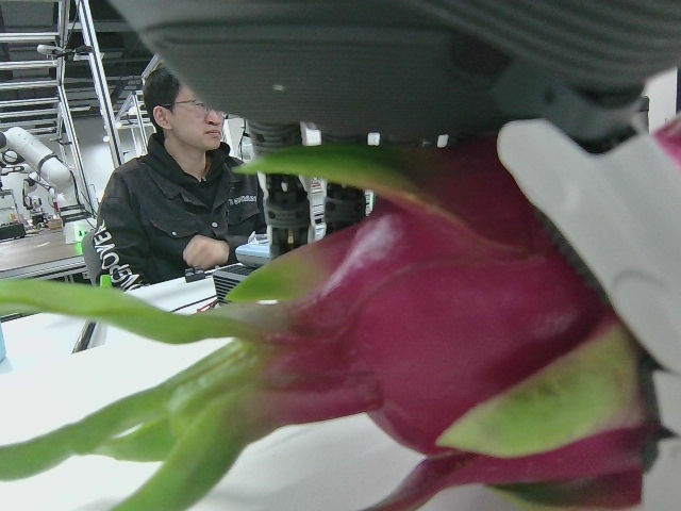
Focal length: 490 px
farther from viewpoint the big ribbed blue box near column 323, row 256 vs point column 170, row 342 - Big ribbed blue box not found.
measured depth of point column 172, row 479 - 4.1 inches.
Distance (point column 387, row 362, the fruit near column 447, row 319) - 0.7 inches.
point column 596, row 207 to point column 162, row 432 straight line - 4.3 inches.
